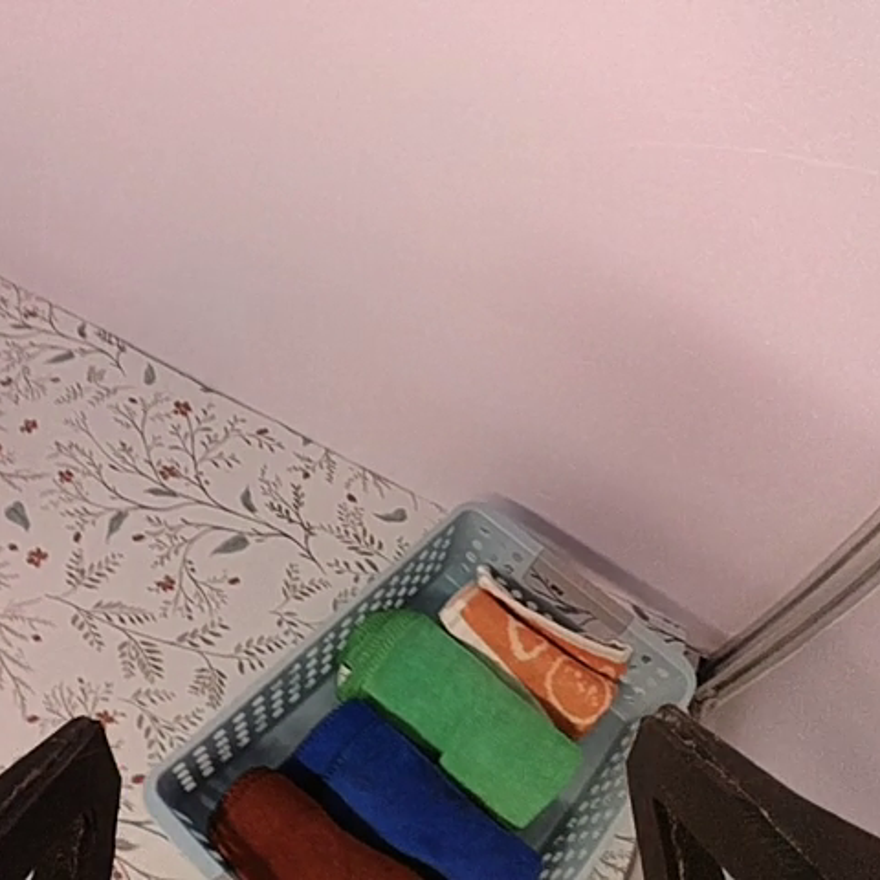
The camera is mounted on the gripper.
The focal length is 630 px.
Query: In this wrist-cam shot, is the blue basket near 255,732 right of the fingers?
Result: No
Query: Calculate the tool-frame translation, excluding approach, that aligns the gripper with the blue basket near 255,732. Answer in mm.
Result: Left: 68 millimetres, down: 226 millimetres
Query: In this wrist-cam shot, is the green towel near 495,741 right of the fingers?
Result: Yes
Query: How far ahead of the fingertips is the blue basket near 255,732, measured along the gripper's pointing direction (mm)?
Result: 178 millimetres
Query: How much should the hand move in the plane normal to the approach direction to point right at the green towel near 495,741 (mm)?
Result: Right: 76 millimetres, down: 220 millimetres
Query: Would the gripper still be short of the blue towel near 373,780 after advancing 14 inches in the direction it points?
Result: No
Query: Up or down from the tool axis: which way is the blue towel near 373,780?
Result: Down
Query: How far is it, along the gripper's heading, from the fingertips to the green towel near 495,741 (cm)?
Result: 16.4 centimetres
